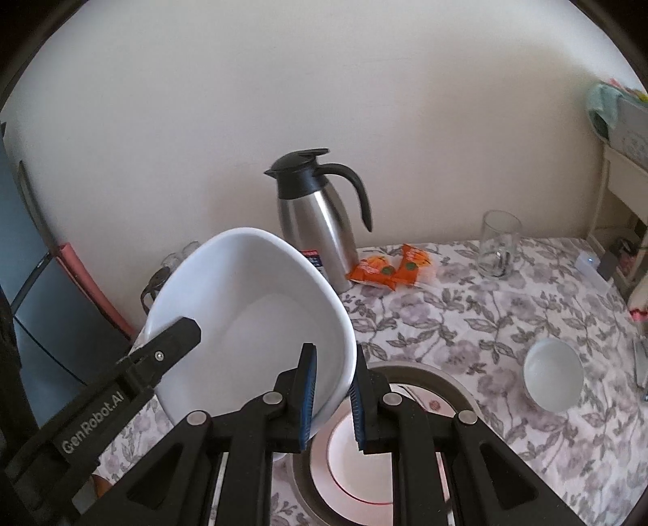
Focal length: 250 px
the camera and the spot at pixel (446, 209) more than 40 centimeters apart? Write 1 for yes and 0 for no. 1
Give the depth of the spot at pixel (488, 123) relative to the camera. Reply in plain English. 34.5 centimeters.
How much distance separates the camera from the spot at pixel (497, 297)? Reply in plain English. About 37.8 centimeters.
Depth reading at the spot at pixel (220, 288)? Reply in plain English. Roughly 14.1 centimeters from the viewpoint.
Do you think the spot at pixel (356, 229) or the spot at pixel (203, 309) is closer to the camera? Reply in plain English. It's the spot at pixel (203, 309).
please estimate depth for the spot at pixel (169, 324)
Reply in plain English. 12.5 centimeters.
